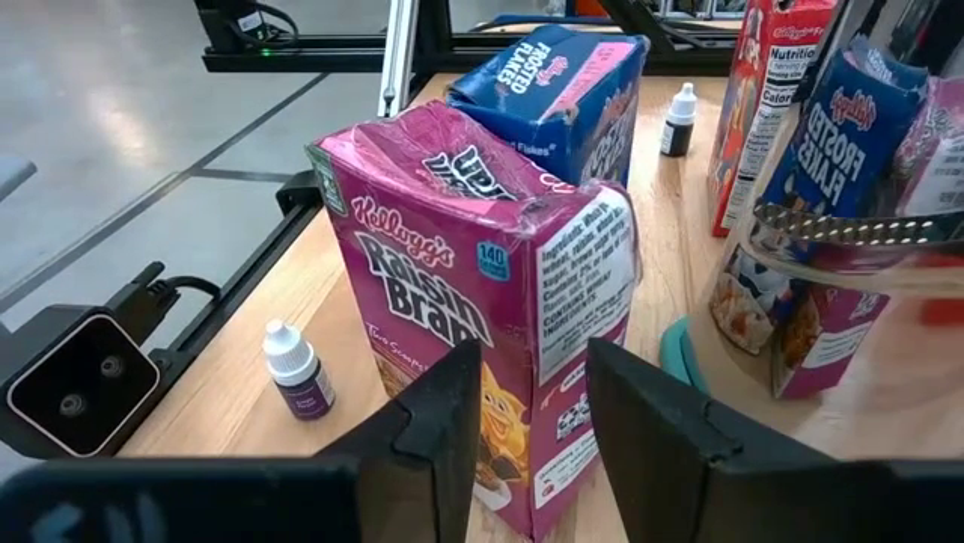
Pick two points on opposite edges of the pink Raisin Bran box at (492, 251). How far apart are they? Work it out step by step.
Real size ≈ 12.7 cm
Endpoints: (446, 105), (571, 498)
Size in the image = √((571 − 446)² + (498 − 105)²) = 412 px
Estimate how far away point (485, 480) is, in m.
0.16
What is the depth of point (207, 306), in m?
0.26
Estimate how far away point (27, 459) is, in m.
0.18
